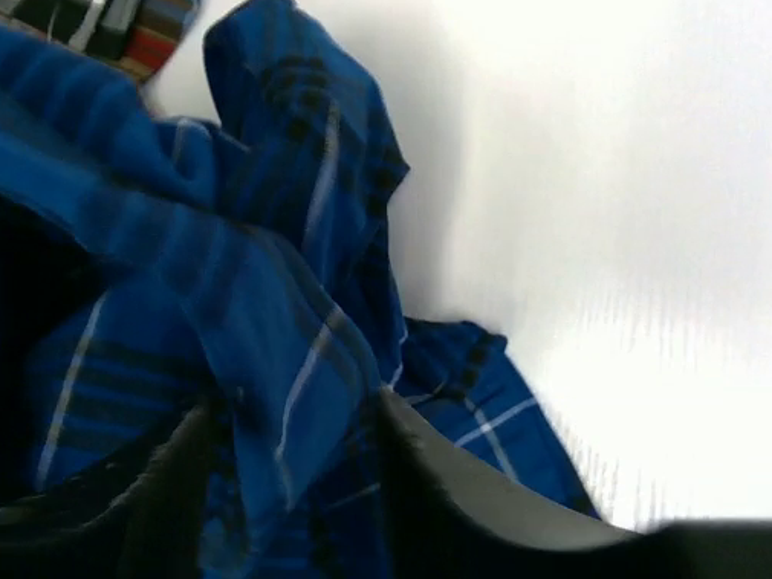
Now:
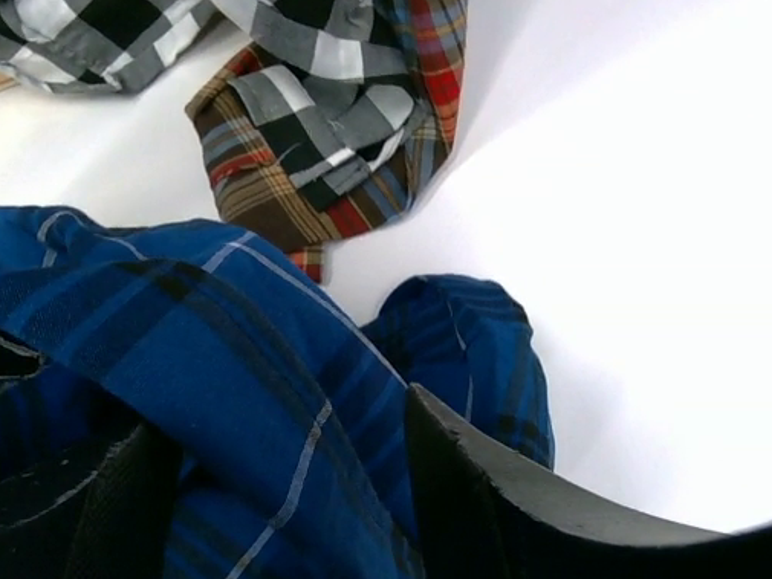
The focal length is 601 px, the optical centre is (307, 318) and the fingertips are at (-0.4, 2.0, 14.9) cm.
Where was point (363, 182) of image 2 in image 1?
[141, 2]
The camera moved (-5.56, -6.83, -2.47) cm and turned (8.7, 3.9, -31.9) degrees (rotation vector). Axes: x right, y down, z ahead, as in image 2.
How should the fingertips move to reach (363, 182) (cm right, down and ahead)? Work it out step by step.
Same point in image 1: (141, 2)
Lens distortion: small
Without the rotation = (141, 2) rotated by (-8.7, -3.9, 31.9) degrees = (270, 57)
Disparity in y = 57 - 182 = -125 px
Pixels from centre = 57 - 318 = -261 px
Depth = (focal length * move down - pixels from centre * move ahead) / disparity = (601 * (-6.83) - (-261) * (-2.47)) / (-125) = (-4104.83 - 644.67) / (-125) = -4749.5 / (-125) = 38.0 cm
Right of the camera = (x - centre x) * depth / focal length = (363 - 307) * 38.0 / 601 = 3.5 cm
Down from the camera = (y - centre y) * depth / focal length = (182 - 318) * 38.0 / 601 = -8.6 cm
Offset = (right, down, depth) - fingertips = (3.5, -8.6, 38.0) - (-0.4, 2.0, 14.9) = (3.9, -10.6, 23.1) cm
If I closed now, would that point be between the fingertips? no
